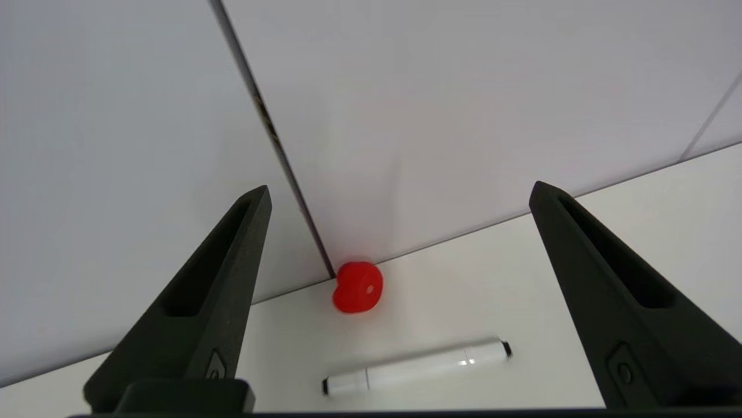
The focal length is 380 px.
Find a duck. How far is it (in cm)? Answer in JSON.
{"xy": [358, 286], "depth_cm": 34.4}
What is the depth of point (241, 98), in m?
0.221
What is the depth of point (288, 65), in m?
0.214
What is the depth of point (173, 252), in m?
0.298
